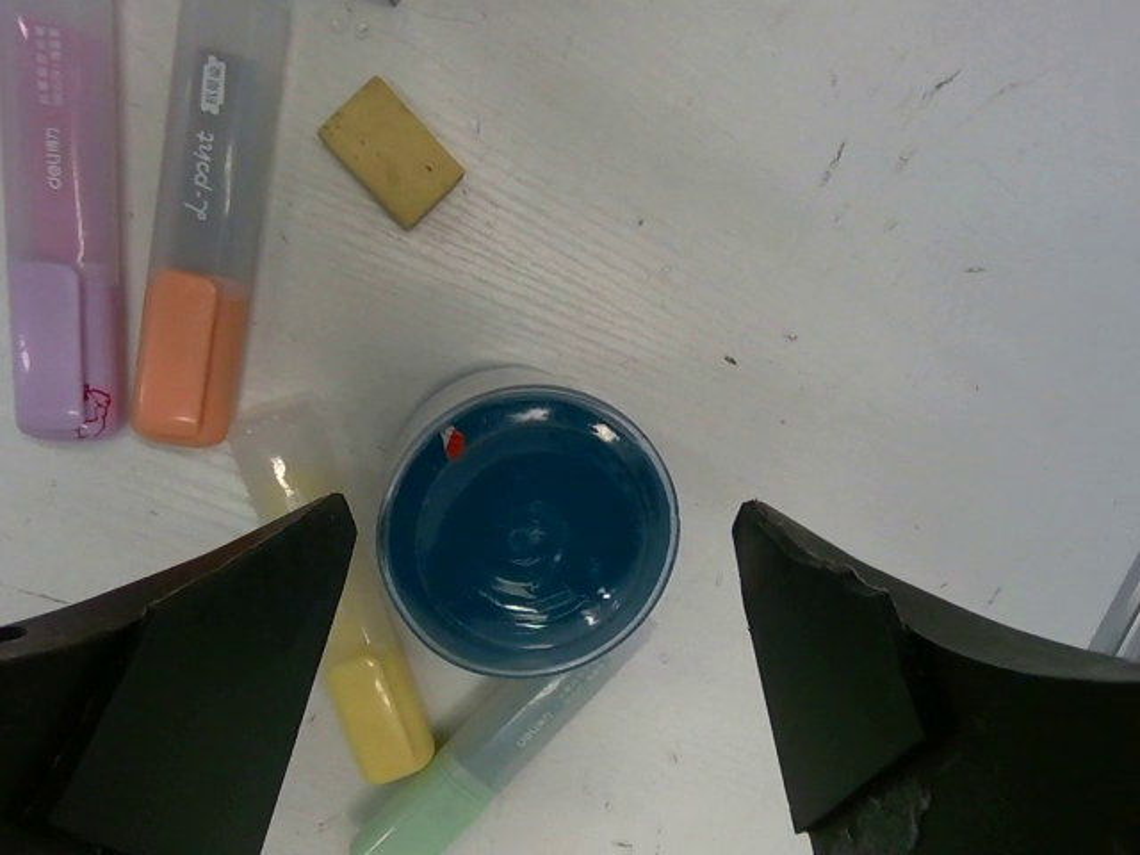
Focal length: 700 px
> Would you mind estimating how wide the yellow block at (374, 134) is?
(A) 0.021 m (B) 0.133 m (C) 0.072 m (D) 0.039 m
A
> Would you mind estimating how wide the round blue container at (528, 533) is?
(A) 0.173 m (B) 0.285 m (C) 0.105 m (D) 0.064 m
D
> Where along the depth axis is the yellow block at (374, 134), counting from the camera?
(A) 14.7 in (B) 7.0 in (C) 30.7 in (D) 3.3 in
B
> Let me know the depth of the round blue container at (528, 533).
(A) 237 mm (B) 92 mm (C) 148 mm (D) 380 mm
C
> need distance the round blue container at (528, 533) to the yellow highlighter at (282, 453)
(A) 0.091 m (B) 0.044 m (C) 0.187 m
A
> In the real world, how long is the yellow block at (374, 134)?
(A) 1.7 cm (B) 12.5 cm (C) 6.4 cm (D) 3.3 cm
D
